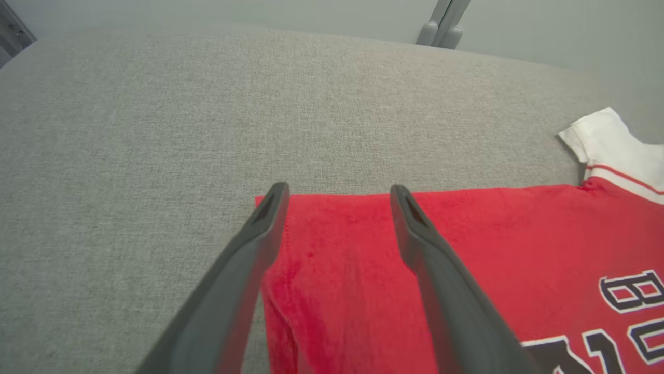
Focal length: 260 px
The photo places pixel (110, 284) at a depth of 13.4 cm.
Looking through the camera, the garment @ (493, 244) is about 17.1 cm away.
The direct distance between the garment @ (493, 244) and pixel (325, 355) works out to 13.0 cm.
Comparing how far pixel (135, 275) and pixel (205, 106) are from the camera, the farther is pixel (205, 106).
